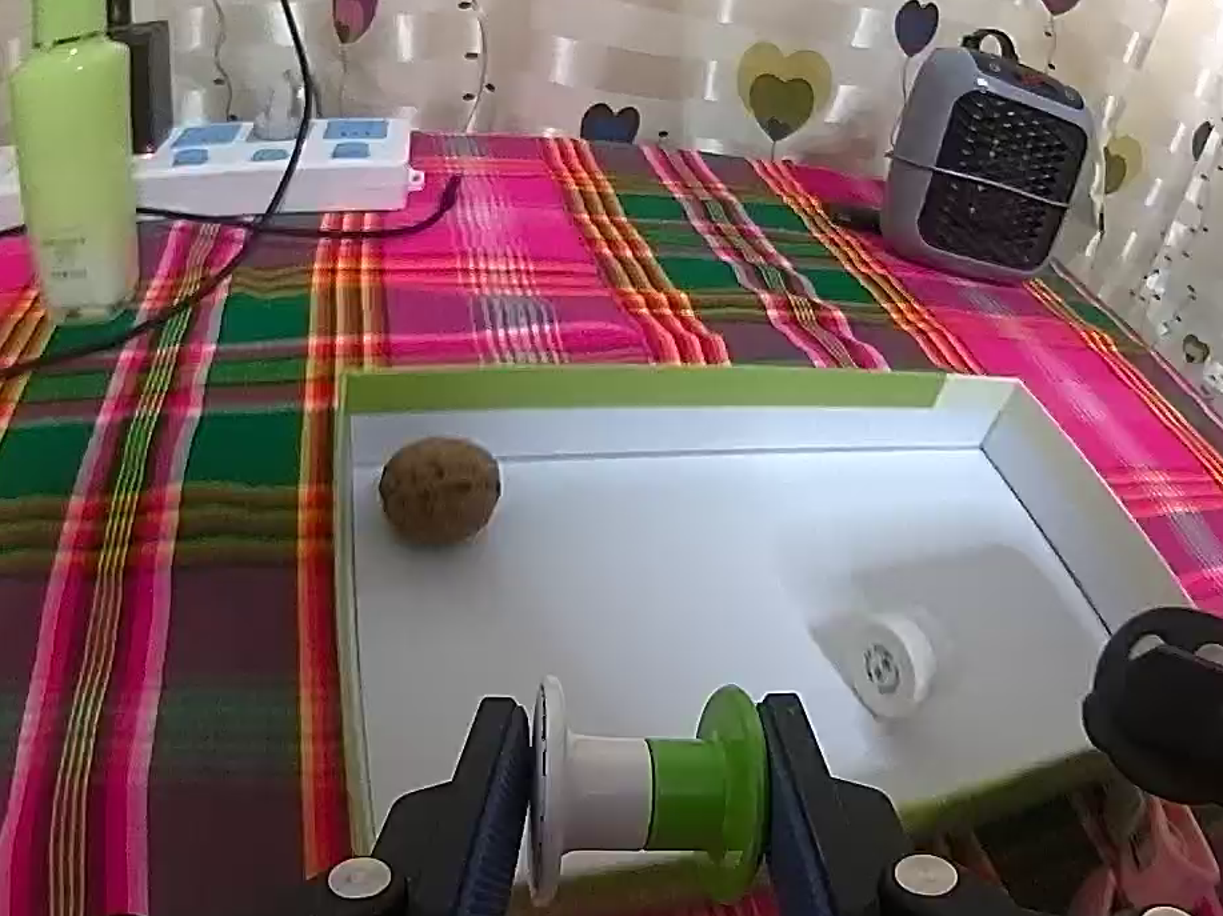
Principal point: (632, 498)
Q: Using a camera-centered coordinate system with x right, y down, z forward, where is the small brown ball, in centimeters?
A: (-5.2, -0.6, 21.0)
